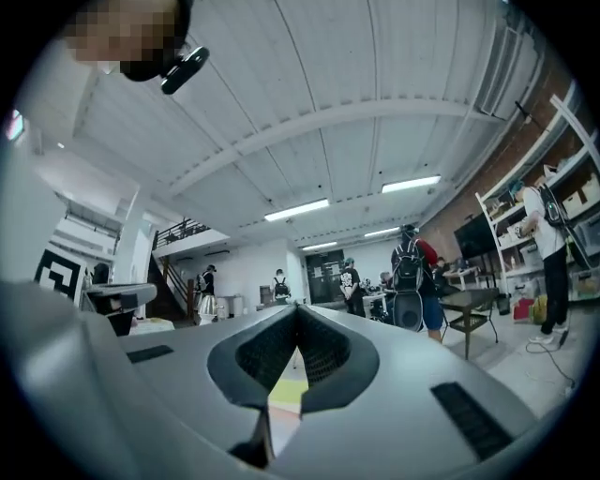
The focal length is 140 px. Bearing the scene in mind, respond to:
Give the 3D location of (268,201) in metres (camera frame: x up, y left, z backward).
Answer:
(0.800, 0.654, -2.919)

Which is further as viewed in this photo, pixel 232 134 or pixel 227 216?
pixel 227 216

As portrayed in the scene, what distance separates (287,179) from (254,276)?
3526 mm

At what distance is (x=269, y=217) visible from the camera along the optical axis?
270.0 centimetres

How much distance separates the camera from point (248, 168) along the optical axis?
6.649ft

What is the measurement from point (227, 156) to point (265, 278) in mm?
3863

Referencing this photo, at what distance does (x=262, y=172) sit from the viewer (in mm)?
2167

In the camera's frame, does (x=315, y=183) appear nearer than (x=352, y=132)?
No

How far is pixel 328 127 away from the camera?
1.534 metres

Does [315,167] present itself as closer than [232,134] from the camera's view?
No

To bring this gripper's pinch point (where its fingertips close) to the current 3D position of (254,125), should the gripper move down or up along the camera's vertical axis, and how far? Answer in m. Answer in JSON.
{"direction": "up", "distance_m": 1.431}

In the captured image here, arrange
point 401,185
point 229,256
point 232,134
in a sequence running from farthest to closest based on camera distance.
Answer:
point 229,256, point 401,185, point 232,134

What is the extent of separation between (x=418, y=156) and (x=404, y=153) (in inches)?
14.28

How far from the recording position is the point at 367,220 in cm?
447.3

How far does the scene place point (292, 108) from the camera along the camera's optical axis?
125.9cm

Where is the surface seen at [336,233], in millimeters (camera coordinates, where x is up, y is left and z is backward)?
(166, -1382, -5145)

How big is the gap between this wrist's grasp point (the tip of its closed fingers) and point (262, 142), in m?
1.868

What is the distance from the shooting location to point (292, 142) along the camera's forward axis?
1.719m

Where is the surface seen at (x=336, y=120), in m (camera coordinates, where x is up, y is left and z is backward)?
(1.306, -0.409, -1.259)

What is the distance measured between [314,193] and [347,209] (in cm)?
128.1

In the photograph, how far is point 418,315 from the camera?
1.081 metres

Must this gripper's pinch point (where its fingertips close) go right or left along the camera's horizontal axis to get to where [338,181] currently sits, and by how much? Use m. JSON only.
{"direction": "right", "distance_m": 0.773}

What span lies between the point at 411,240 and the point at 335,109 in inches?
68.85

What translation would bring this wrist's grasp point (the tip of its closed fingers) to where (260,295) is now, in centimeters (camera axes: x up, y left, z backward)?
(-185.7, 128.6, -428.0)

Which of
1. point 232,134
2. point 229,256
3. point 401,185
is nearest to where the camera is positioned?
point 232,134

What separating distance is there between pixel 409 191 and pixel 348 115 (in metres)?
2.855

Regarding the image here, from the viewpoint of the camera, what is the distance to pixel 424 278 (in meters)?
1.159
